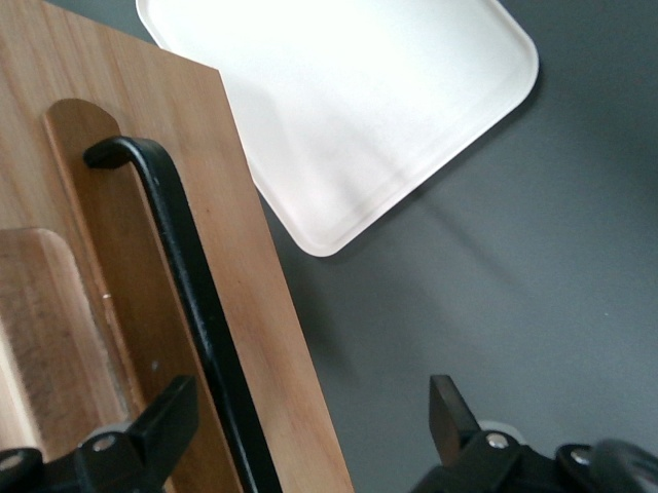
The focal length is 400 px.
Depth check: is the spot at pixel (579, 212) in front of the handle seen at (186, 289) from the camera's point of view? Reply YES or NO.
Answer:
NO
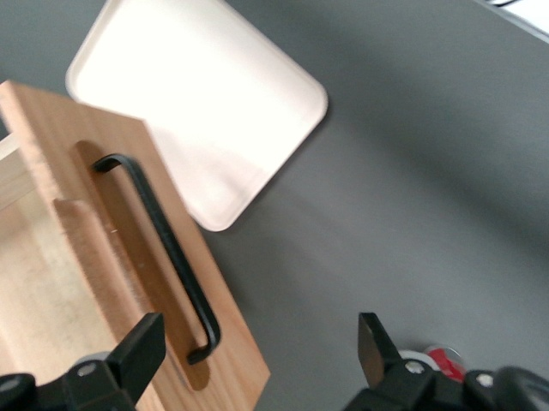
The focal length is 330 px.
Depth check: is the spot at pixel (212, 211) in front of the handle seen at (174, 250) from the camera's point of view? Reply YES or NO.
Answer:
NO
